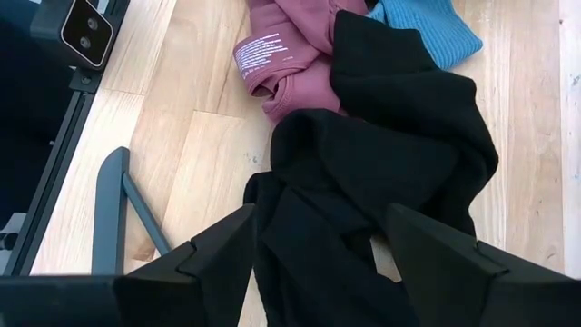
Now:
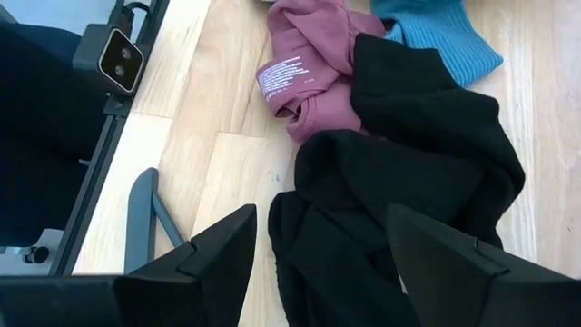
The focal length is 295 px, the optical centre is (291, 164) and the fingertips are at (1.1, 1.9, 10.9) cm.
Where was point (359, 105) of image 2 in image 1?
[338, 85]
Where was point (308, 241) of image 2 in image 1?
[283, 222]
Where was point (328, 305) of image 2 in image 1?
[302, 286]
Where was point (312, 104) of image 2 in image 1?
[289, 83]
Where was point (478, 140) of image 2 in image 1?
[456, 123]
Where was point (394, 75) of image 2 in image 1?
[374, 55]
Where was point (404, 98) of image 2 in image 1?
[383, 78]
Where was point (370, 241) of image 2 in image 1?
[346, 221]
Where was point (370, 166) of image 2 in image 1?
[348, 147]
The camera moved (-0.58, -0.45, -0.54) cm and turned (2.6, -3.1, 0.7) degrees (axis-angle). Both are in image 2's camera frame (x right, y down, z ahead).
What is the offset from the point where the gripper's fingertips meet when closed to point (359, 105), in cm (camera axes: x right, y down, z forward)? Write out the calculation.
Same point in image 1: (338, 85)
Lens distortion: small
Corrected for the turn = (338, 85) rotated by (-2.6, 3.1, -0.7) degrees = (353, 98)
Disparity in y = 98 - 105 = -7 px, too small to triangulate
Depth ≈ 23.1 cm
Right of the camera = (x - centre x) · depth / focal length = (359 - 291) · 23.1 / 295 = 5.3 cm
Down from the camera = (y - centre y) · depth / focal length = (105 - 164) · 23.1 / 295 = -4.6 cm
From the fingertips = (right, down, depth) - fingertips = (5.3, -4.6, 23.1) - (1.1, 1.9, 10.9) = (4.2, -6.5, 12.2) cm
If I closed now, would that point be between the fingertips? no
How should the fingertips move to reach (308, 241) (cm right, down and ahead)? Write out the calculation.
Same point in image 1: (283, 222)
Lens distortion: small
Corrected for the turn = (283, 222) rotated by (-2.6, 3.1, -0.7) degrees = (300, 236)
Disparity in x = 300 - 308 = -8 px, too small to triangulate
Depth ≈ 19.2 cm
Right of the camera = (x - centre x) · depth / focal length = (308 - 291) · 19.2 / 295 = 1.1 cm
Down from the camera = (y - centre y) · depth / focal length = (241 - 164) · 19.2 / 295 = 5.0 cm
From the fingertips = (right, down, depth) - fingertips = (1.1, 5.0, 19.2) - (1.1, 1.9, 10.9) = (0.0, 3.1, 8.3) cm
If I closed now, would that point be between the fingertips? no
